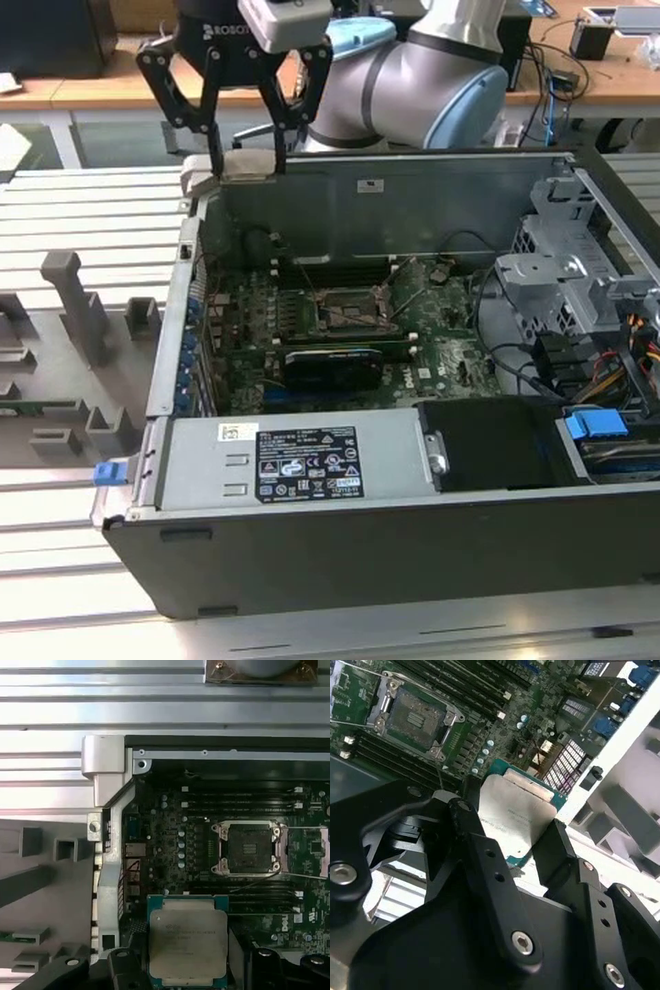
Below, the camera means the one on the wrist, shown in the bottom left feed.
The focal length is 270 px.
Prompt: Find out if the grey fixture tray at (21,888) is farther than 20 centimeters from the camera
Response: yes

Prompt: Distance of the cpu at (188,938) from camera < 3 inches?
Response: no

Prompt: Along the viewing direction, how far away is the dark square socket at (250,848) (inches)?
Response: about 14 inches

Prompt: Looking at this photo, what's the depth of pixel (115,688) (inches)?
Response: about 15 inches

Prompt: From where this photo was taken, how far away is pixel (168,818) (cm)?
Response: about 37 centimeters

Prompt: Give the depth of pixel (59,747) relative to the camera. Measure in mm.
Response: about 387 millimeters

